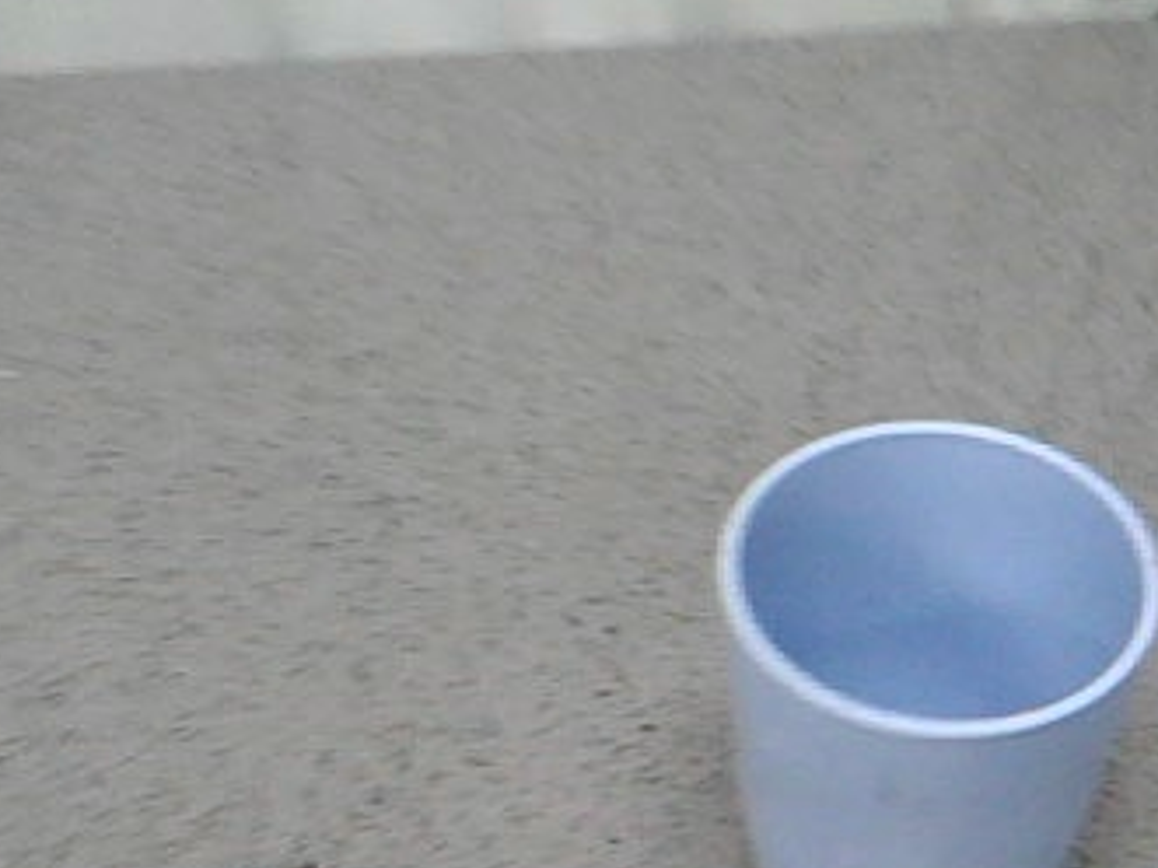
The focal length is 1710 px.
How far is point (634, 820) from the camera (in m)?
0.396
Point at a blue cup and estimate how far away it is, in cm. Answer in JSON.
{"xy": [942, 593], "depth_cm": 35.7}
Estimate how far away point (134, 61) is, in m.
0.629
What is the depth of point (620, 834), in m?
0.393
